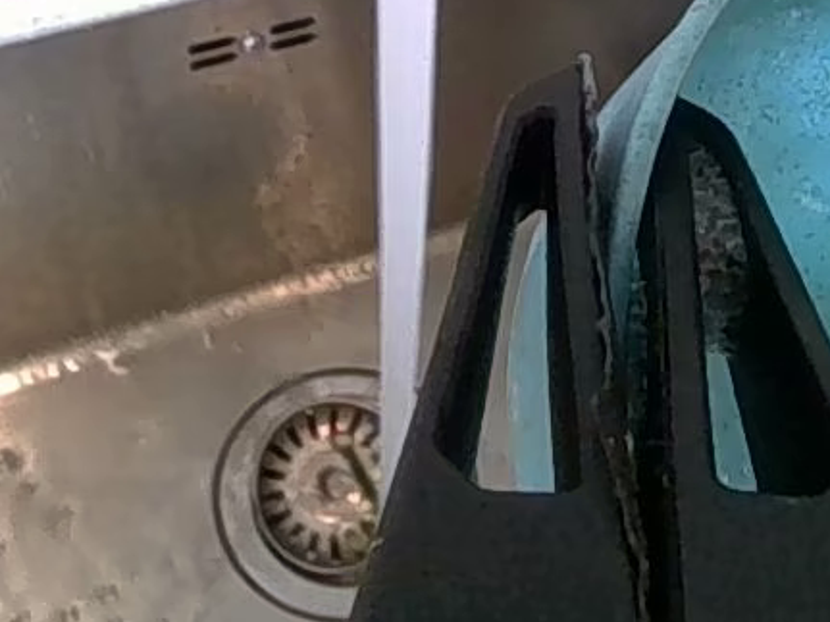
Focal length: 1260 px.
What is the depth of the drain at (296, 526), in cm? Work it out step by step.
Physical size ≈ 10.8 cm
Opposite edges: (296, 378), (296, 613)
Size in pixels = 613 − 378 = 235 px
Distance from the camera = focal length × physical size ÷ size in pixels = 1260 × 10.8 ÷ 235 = 57.9 cm
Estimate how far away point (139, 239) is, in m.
0.541
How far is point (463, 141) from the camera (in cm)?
58.6
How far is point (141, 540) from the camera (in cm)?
56.2
